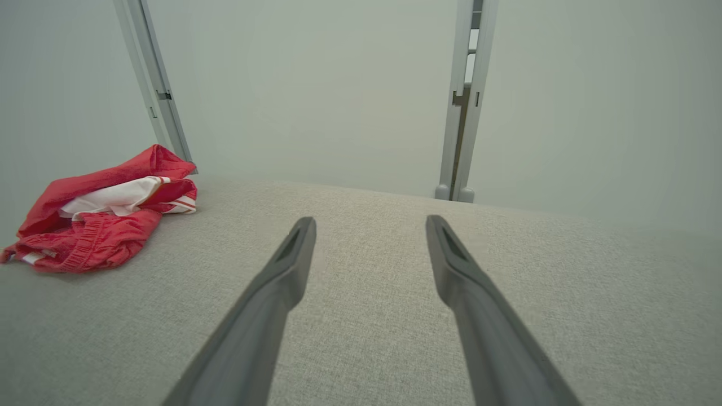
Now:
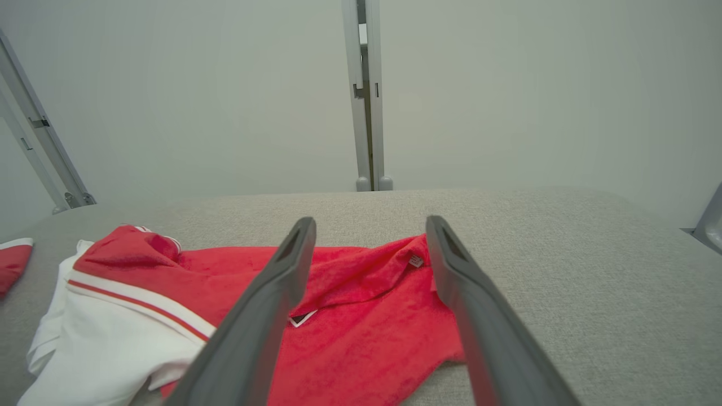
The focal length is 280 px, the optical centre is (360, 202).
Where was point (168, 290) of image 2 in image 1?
hidden
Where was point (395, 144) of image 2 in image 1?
[486, 156]
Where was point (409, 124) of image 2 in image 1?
[505, 138]
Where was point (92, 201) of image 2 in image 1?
[195, 170]
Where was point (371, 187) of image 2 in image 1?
[450, 196]
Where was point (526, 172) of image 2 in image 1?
[631, 207]
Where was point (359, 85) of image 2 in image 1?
[458, 93]
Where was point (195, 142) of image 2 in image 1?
[290, 130]
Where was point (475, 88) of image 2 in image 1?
[588, 108]
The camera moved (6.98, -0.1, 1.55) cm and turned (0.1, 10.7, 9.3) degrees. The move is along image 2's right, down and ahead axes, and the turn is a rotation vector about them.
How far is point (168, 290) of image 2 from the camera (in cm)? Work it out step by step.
Same point in image 1: hidden, so can't triangulate
Depth ~ 23.6 cm
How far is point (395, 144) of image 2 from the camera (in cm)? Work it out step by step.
Same point in image 1: (486, 156)
Lens distortion: small
Without the rotation = (486, 156) rotated by (-0.1, -10.7, -9.3) degrees = (419, 145)
Parallax in x = 419 - 395 = 24 px
Pixels from centre = 419 - 360 = 59 px
Depth = (focal length * move right - pixels from centre * move ahead) / parallax = (280 * 6.98 - 59 * 1.55) / 24 = (1954.4 - 91.45) / 24 = 1862.95 / 24 = 77.6 cm
